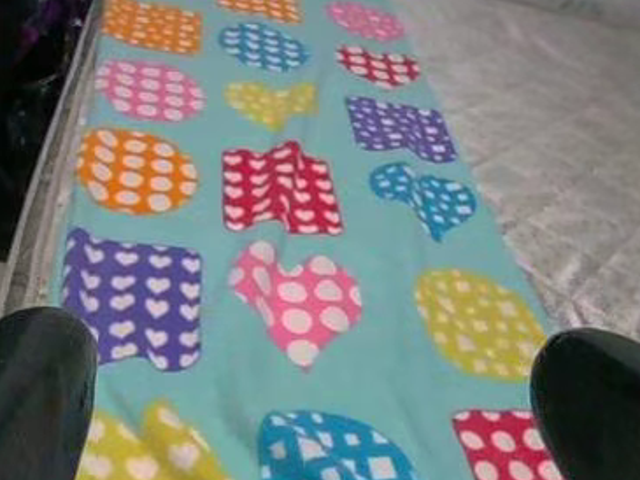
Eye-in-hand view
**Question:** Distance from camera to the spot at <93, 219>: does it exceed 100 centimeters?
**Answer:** no

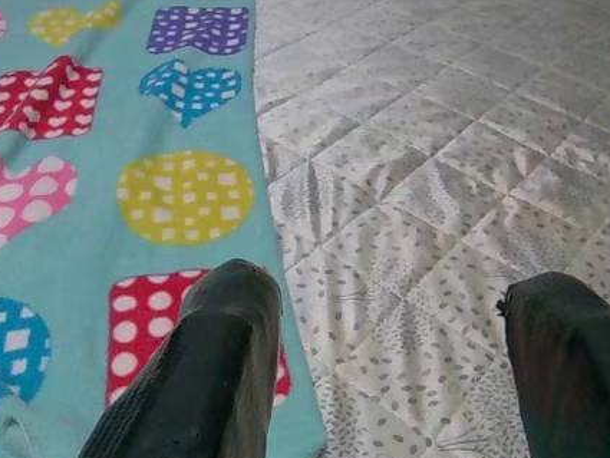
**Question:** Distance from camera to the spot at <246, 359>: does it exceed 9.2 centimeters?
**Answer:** no

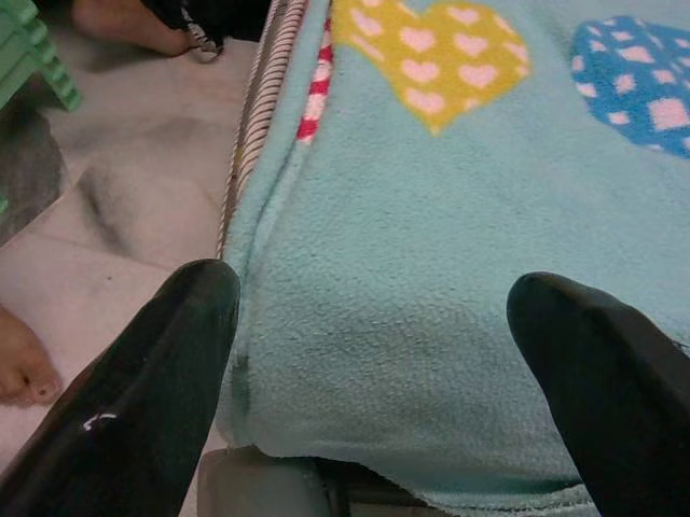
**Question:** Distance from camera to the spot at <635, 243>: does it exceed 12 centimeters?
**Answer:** yes

